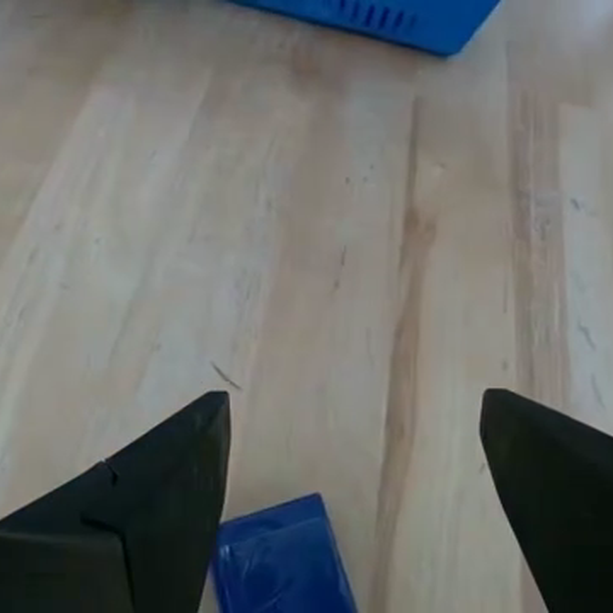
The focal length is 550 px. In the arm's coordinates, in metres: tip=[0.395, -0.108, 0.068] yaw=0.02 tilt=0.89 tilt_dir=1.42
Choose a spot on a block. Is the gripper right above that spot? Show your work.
Block: at (285, 554)
Going straight down, the gripper lands at: (289, 486)
Error right in the picture ≈ -0.003 m
Error up in the picture ≈ -0.021 m
Picture right, in the arm's axes = (cos(yaw), sin(yaw)) = (cos(0.02), sin(0.02)) = (1.000, 0.020)
Picture up, in the arm's axes = (-sin(yaw), cos(yaw)) = (-0.020, 1.000)
Move = error right × picture right + error up × picture up = -0.003 × (1.000, 0.020) + (-0.021) × (-0.020, 1.000) = (-0.003, -0.021) m
New position = tip + move = (0.395, -0.108) + (-0.003, -0.021) = (0.392, -0.129) m
Distance to move = √((-0.003)² + (-0.021)²) = 0.021 m
Lined up (within 0.02 m)? 0.021 ≥ 0.02, so no
